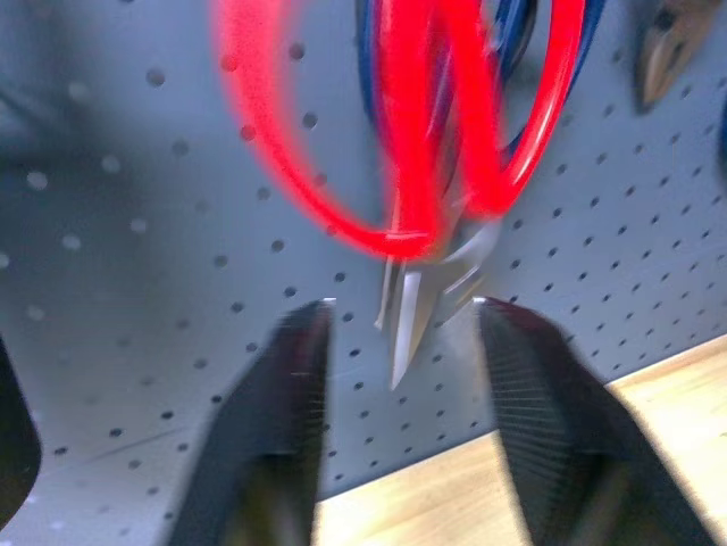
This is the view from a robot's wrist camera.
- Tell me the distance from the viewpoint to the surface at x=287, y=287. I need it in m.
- 0.21 meters
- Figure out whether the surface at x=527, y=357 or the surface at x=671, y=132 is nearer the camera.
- the surface at x=527, y=357
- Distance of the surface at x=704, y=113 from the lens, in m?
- 0.23 meters
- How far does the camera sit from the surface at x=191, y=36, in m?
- 0.15 meters
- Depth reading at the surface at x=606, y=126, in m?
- 0.22 meters
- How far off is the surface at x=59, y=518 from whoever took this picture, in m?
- 0.24 meters
